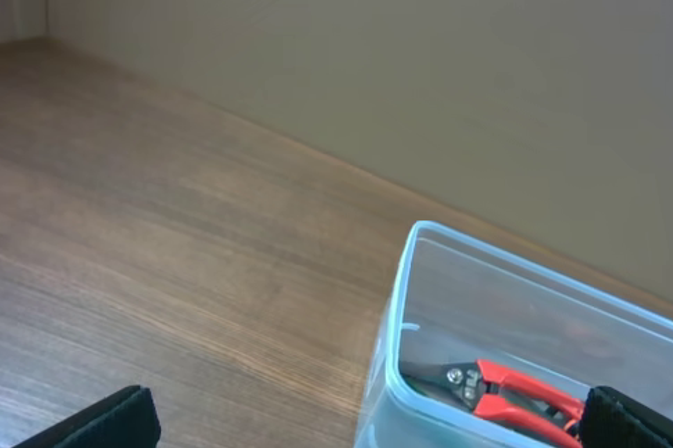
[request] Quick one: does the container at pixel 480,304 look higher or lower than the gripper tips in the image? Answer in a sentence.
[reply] The container at pixel 480,304 is higher in the image.
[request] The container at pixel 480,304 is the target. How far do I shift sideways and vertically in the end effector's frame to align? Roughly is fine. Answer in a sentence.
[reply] It's 10 cm to the right and 15 cm down.
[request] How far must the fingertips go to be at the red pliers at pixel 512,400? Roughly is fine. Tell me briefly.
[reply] approx 31 cm
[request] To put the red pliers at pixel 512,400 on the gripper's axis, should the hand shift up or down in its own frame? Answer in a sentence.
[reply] Shift down.
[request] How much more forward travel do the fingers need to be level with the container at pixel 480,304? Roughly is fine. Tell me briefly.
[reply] The container at pixel 480,304: 28 cm.
